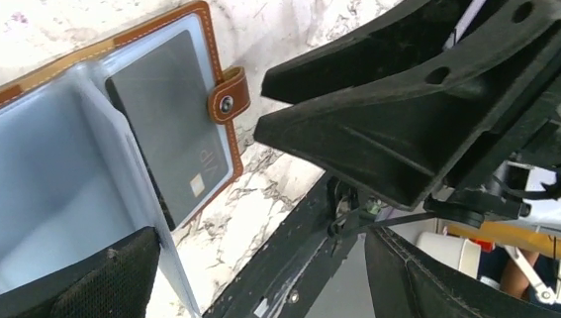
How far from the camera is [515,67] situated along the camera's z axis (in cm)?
15.1

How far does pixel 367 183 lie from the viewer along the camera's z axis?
0.195 meters

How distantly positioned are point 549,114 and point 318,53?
0.103 metres

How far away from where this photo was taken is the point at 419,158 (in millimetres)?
186

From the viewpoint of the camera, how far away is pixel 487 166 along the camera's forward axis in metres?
0.182

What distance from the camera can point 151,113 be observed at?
19.0 cm

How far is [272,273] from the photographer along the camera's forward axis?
1.112 ft

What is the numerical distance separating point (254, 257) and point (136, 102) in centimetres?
16.8

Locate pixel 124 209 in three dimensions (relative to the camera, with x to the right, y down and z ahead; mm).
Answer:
(-70, 23, 190)

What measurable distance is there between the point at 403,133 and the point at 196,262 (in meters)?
0.146

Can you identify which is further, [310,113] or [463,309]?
[310,113]

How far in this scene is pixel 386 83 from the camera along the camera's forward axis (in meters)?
0.173

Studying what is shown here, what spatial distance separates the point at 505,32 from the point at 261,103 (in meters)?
0.160

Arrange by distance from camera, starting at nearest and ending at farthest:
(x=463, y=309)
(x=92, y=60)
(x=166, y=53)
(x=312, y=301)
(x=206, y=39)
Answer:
1. (x=463, y=309)
2. (x=92, y=60)
3. (x=166, y=53)
4. (x=206, y=39)
5. (x=312, y=301)

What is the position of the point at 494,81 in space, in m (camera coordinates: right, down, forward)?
(0.079, -0.028, 0.158)

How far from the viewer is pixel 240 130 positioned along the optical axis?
0.269 m

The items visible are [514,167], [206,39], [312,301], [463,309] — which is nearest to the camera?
[463,309]

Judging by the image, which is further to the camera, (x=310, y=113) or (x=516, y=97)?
(x=310, y=113)

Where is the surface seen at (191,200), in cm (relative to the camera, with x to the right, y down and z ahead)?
(-4.7, 2.2, 22.5)

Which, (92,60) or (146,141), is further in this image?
(146,141)

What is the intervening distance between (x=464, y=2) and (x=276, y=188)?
0.178 meters

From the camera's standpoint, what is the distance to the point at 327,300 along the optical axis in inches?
17.81

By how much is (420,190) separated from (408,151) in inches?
0.78
